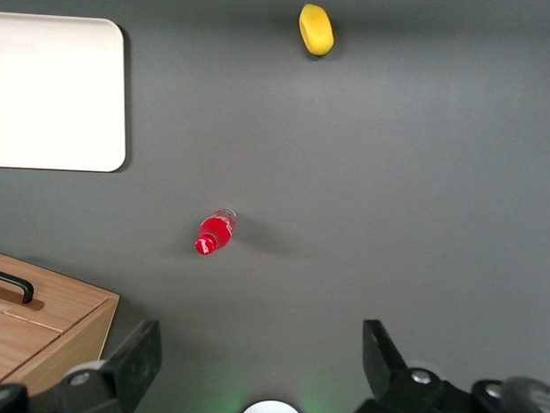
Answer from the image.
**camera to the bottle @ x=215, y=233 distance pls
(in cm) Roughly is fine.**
Its depth is about 52 cm.

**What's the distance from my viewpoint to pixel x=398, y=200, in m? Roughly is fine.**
Maybe 0.65 m.

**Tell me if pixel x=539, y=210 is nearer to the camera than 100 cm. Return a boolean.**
true

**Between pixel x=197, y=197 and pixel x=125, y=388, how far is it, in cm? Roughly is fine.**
Just about 55 cm.

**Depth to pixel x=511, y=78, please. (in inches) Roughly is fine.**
24 in.

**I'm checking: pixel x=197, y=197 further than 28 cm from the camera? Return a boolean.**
true

